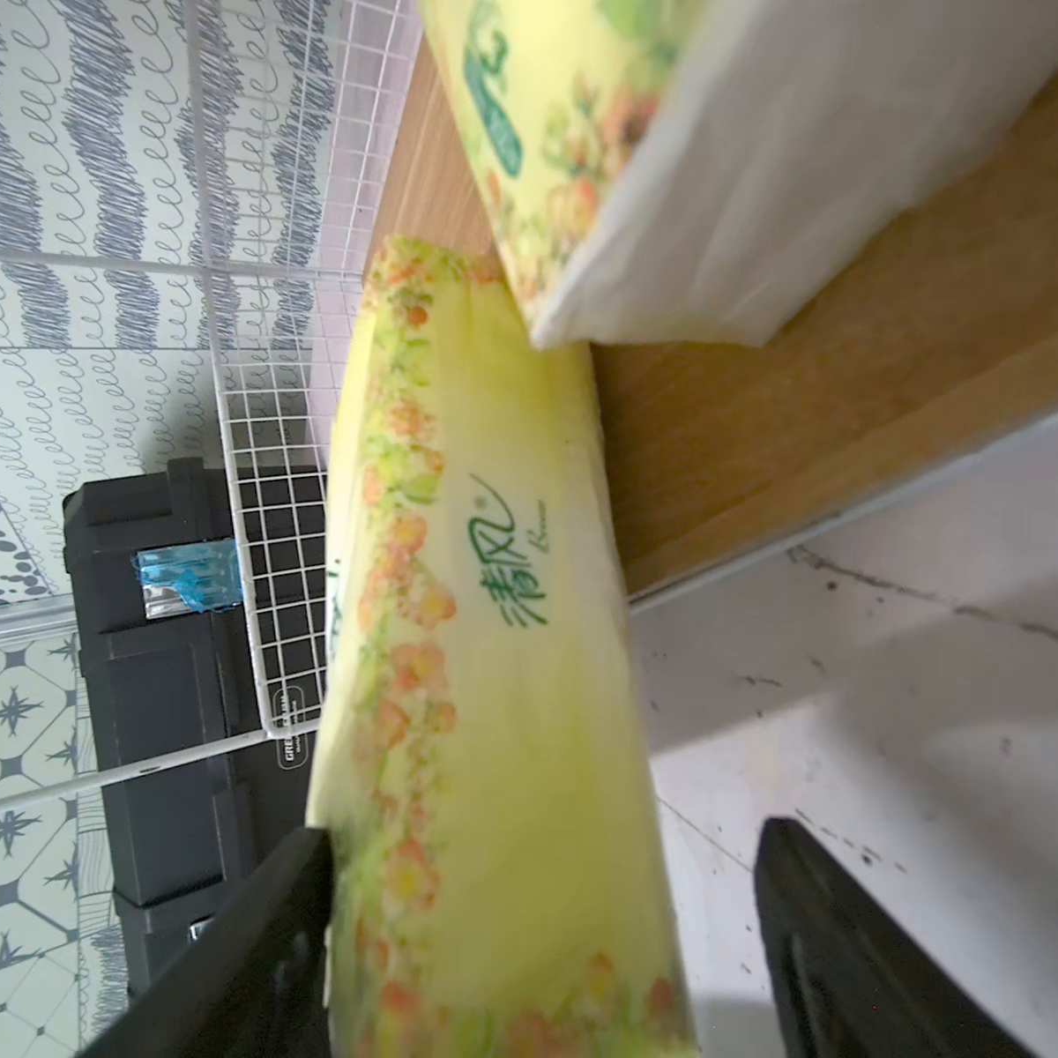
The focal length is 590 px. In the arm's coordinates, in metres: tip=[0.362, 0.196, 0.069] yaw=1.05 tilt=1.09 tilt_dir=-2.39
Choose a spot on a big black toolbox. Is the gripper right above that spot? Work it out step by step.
Big black toolbox: at (160, 595)
Going straight down, the gripper lands at: (781, 759)
Error right in the picture ≈ -0.410 m
Error up in the picture ≈ -0.067 m, ignoring height (the point only appears above the landing spot because of the viewpoint)
Picture right, in the arm's axes = (cos(yaw), sin(yaw)) = (cos(1.05), sin(1.05)) = (0.498, 0.867)
Picture up, in the arm's axes = (-sin(yaw), cos(yaw)) = (-0.867, 0.498)
Move = error right · picture right + error up · picture up = -0.410 · (0.498, 0.867) + (-0.067) · (-0.867, 0.498) = (-0.146, -0.389) m
Goal = tip + move = (0.362, 0.196) + (-0.146, -0.389) = (0.216, -0.193) m
Length of the move = √((-0.146)² + (-0.389)²) = 0.415 m
Lined up (within 0.02 m)? 0.415 ≥ 0.02, so no
